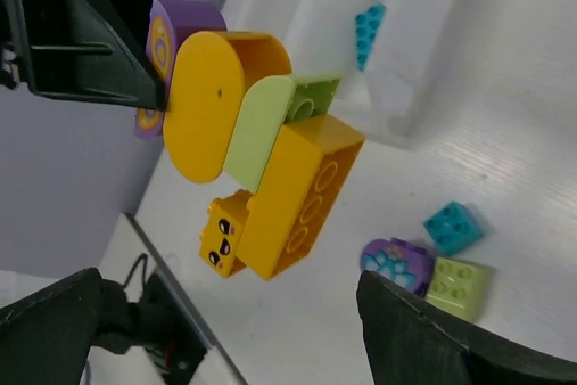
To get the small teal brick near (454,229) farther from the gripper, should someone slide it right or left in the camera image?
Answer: right
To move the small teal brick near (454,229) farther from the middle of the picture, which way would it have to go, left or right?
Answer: right
